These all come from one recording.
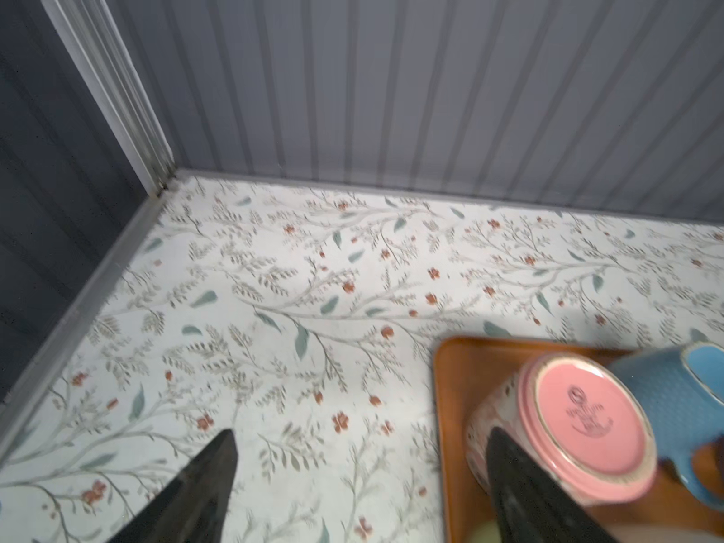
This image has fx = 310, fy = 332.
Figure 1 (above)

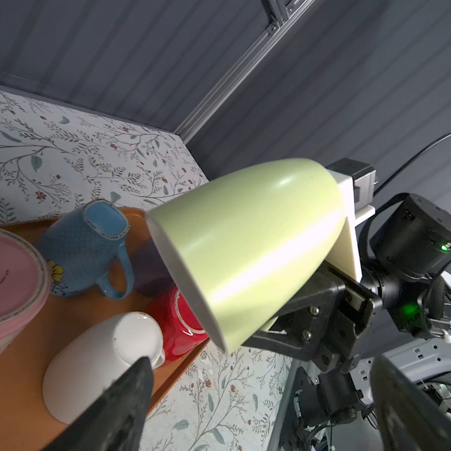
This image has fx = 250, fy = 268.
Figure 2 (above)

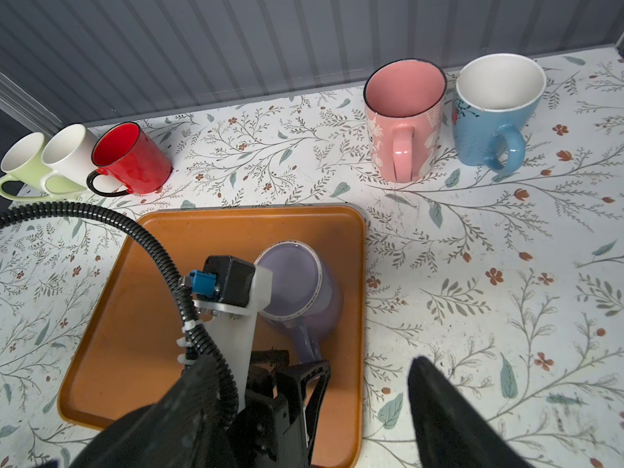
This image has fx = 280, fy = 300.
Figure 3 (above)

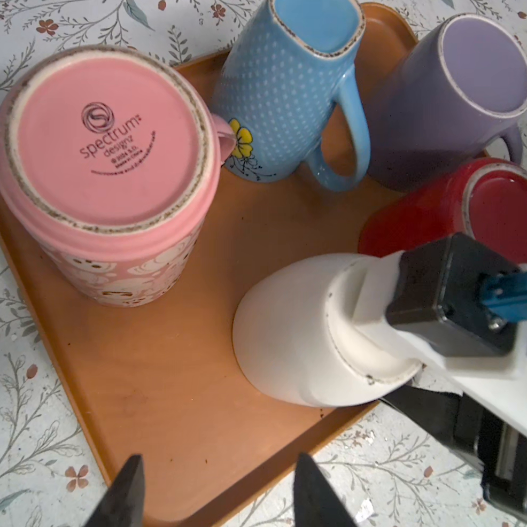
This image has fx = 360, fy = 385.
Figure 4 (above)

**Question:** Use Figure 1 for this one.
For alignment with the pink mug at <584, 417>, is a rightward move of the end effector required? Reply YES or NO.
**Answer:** YES

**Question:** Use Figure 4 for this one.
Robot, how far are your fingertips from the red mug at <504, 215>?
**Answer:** 219 mm

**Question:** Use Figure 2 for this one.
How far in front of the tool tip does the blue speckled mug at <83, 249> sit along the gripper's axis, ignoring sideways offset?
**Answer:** 180 mm

